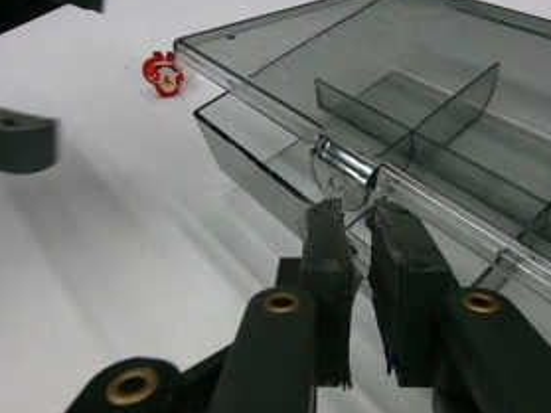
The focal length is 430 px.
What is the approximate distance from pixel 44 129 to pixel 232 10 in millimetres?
239

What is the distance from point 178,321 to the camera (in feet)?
0.56

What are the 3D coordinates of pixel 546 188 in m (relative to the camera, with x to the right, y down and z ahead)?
(0.112, -0.007, 0.166)

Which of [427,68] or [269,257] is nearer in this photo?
[269,257]

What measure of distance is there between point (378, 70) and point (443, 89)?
0.04 meters

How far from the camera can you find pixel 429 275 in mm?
68

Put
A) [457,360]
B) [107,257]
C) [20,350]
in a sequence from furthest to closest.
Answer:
[107,257] → [20,350] → [457,360]

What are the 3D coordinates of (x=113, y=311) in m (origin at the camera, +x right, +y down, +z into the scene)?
(-0.064, 0.042, 0.180)

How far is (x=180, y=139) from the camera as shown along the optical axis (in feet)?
0.80

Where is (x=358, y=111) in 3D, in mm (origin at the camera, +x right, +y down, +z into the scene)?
(38, -43, 194)

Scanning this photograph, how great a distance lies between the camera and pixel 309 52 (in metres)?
0.19

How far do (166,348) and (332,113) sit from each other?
0.13 m

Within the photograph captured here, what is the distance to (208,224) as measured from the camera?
198mm

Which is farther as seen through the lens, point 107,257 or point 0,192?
point 0,192

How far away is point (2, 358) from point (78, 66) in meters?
0.22

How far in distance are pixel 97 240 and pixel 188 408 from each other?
0.531 feet

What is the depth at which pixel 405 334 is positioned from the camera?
0.07 meters

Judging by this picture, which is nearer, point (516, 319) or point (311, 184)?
point (516, 319)

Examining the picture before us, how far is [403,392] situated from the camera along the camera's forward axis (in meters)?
0.13

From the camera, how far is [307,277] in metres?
0.07

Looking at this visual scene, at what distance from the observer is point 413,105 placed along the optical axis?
0.22m

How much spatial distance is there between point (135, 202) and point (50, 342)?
0.236ft

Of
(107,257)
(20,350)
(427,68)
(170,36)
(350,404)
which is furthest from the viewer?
(170,36)
